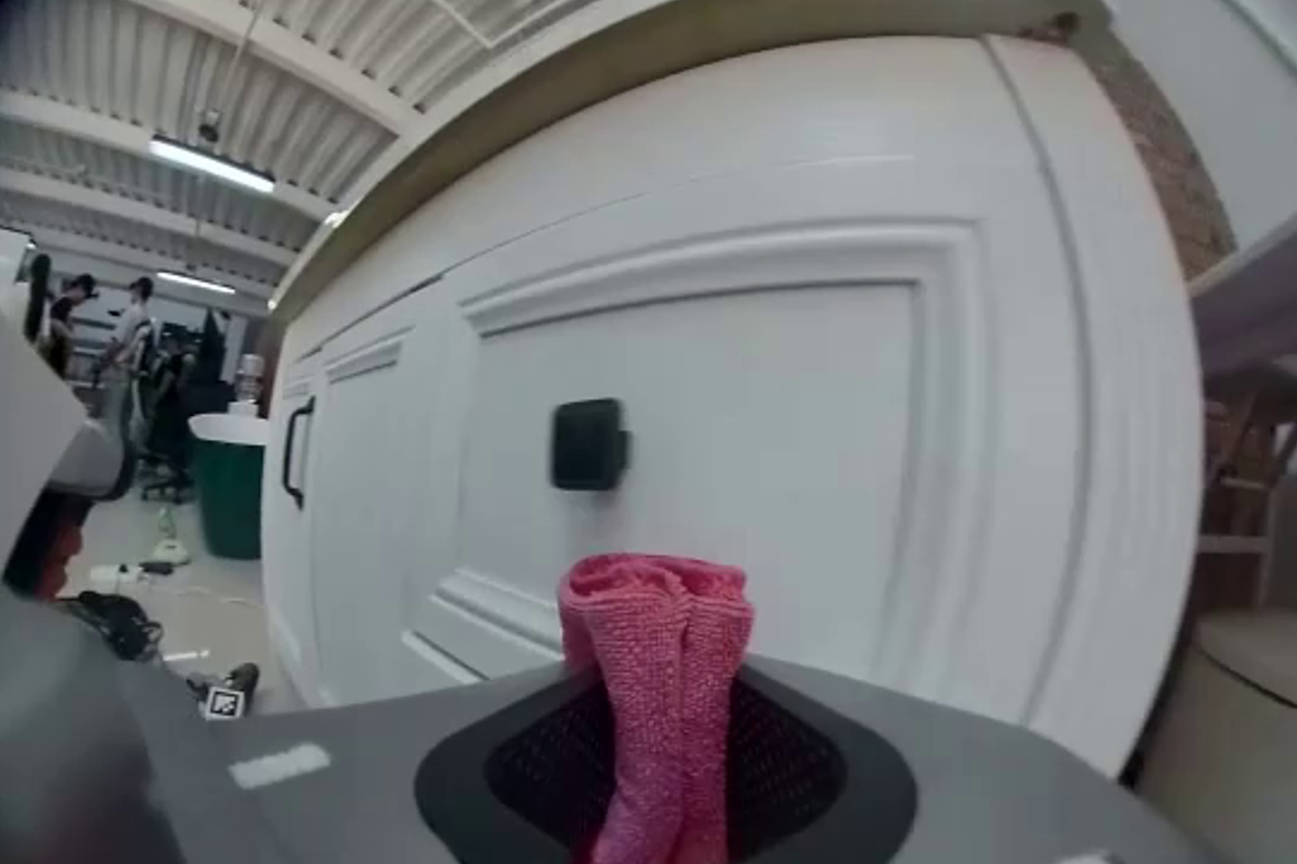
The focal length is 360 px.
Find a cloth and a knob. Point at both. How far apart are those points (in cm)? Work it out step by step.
Cloth: pixel (654, 702), depth ≈ 8.0 cm
Knob: pixel (587, 441), depth ≈ 12.1 cm
Difference in the image plane ≈ 7.2 cm
Depth difference = 12.1 − 8.0 = 4.1 cm
Total distance = √(difference in the image plane² + depth difference²) = √(7.2² + 4.1²) = 8.3 cm
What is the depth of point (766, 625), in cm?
11.3
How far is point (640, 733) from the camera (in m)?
0.080
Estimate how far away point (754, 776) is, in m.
0.073
